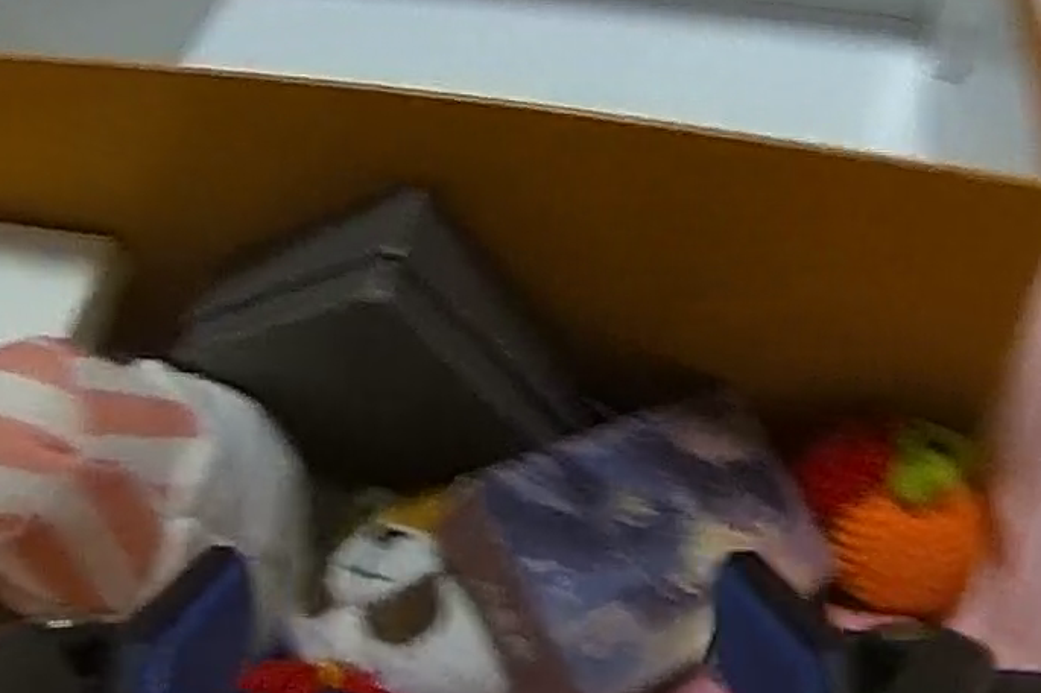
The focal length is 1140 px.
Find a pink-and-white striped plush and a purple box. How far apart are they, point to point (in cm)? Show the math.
Pink-and-white striped plush: pixel (64, 465), depth ~ 24.2 cm
Purple box: pixel (626, 556), depth ~ 27.4 cm
Gap in the image plane ~ 13.2 cm
Depth gap = 27.4 - 24.2 = 3.2 cm
Distance = sqrt(gap in the image plane**2 + depth gap**2) = sqrt(13.2**2 + 3.2**2) = 13.6 cm
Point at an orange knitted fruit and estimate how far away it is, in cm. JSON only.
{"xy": [908, 526], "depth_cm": 27.9}
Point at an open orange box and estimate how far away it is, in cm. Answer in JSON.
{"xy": [505, 207], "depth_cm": 28.5}
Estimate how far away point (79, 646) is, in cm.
9.6
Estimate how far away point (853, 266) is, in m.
0.266
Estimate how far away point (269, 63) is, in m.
0.460
